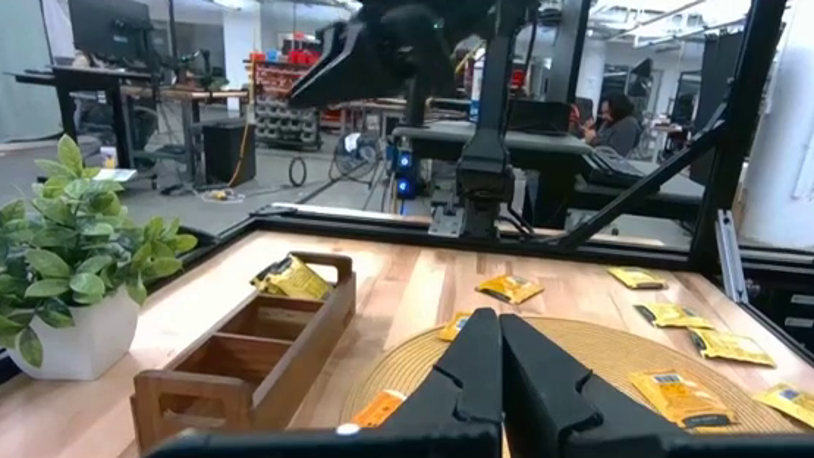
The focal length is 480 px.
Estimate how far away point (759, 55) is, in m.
0.65
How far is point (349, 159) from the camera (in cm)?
440.5
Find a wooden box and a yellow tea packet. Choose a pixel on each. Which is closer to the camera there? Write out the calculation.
Wooden box: at (232, 385), depth: about 29.8 cm
Yellow tea packet: at (722, 345), depth: about 55.6 cm
Depths: 29.8 < 55.6
Closer: wooden box
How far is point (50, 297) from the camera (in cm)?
37.7
